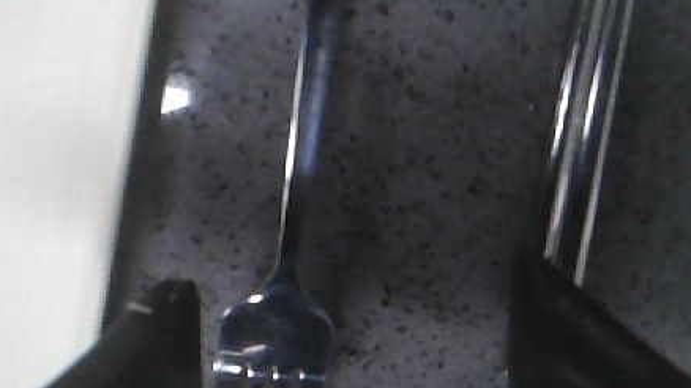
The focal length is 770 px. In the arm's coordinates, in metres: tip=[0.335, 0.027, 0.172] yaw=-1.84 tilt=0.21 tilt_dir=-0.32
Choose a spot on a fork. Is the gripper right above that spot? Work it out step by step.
Fork: at (272, 366)
Where the gripper would land: (359, 225)
Gap right in the image ≈ -0.021 m
Gap up in the image ≈ -0.030 m
Image right, in the arm's axes = (cos(yaw), sin(yaw)) = (cos(-1.84), sin(-1.84)) = (-0.266, -0.964)
Image up, in the arm's axes = (-sin(yaw), cos(yaw)) = (0.964, -0.266)
Move = gap right × image right + gap up × image up = -0.021 × (-0.266, -0.964) + (-0.030) × (0.964, -0.266) = (-0.023, 0.028) m
New position = tip + move = (0.335, 0.027) + (-0.023, 0.028) = (0.312, 0.055) m
Distance to move = √((-0.023)² + 0.028²) = 0.036 m
Lined up (within 0.02 m)? 0.036 ≥ 0.02, so no
